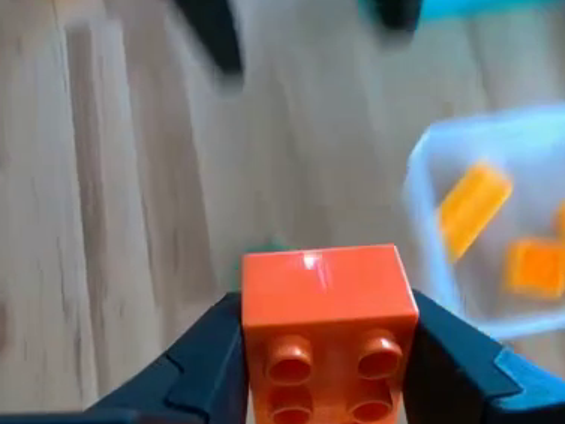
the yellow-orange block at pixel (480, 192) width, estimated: 0.032m
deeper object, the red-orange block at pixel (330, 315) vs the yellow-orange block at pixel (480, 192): The yellow-orange block
